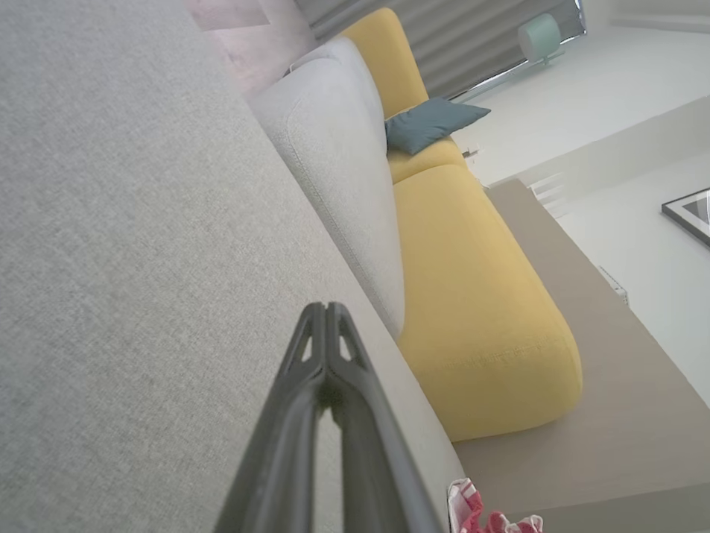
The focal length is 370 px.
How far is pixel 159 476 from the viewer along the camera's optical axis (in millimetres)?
150

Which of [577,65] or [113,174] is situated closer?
[113,174]

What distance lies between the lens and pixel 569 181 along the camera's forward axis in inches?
76.71

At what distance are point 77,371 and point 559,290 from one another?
53.65 inches

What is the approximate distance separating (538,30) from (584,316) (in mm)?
2593

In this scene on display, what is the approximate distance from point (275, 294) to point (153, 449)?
0.144 meters

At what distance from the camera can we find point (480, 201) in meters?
1.340

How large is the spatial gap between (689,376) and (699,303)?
0.314 metres

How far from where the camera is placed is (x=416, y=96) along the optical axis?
2690 mm

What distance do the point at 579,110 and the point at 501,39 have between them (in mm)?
1564

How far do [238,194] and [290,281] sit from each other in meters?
0.083

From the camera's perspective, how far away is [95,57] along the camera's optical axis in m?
0.202

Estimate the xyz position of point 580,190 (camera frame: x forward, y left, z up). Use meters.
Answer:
(1.972, -1.162, 0.391)

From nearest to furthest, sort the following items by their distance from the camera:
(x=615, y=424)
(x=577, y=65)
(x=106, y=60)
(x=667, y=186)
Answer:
1. (x=106, y=60)
2. (x=615, y=424)
3. (x=667, y=186)
4. (x=577, y=65)

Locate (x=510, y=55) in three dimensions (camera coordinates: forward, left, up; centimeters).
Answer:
(337.4, -137.6, 187.1)

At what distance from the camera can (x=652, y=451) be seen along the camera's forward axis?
31.07 inches

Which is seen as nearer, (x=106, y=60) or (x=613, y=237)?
(x=106, y=60)

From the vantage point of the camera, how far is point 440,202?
1.390 m

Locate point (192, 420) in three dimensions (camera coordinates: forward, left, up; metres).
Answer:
(0.173, 0.082, -0.077)

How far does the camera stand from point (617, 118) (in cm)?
192.2

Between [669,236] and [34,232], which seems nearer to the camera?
[34,232]

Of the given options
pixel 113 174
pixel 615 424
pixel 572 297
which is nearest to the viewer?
pixel 113 174

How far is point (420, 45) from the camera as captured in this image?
332.7 cm
